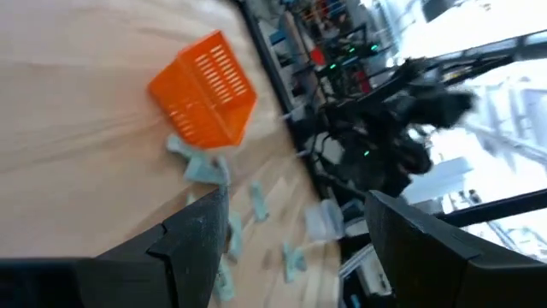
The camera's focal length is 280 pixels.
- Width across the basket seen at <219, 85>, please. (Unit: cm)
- 10.4 cm
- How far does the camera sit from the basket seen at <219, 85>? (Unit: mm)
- 409 mm
